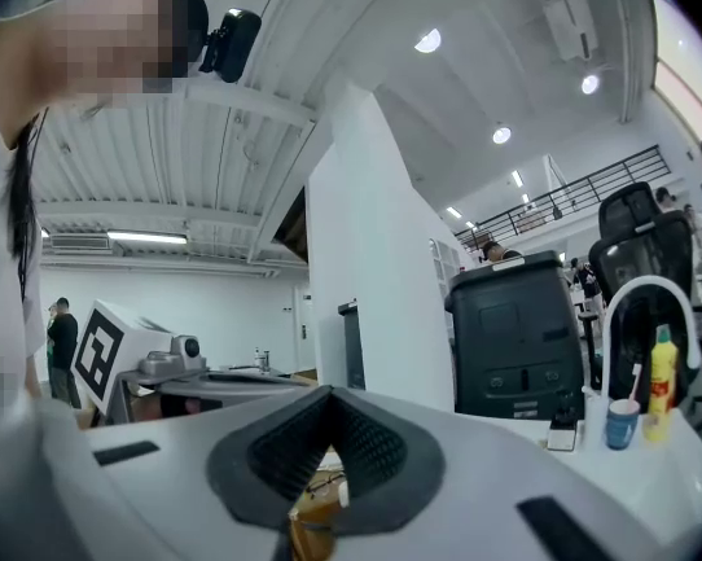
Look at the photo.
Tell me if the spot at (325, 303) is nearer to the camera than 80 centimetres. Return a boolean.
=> False
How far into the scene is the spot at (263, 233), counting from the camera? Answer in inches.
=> 107.3
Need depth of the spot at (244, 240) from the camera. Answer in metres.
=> 3.167
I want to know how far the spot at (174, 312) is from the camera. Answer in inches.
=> 110.1
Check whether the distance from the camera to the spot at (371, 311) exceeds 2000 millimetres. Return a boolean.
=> False
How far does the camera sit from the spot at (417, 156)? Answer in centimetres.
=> 456.8
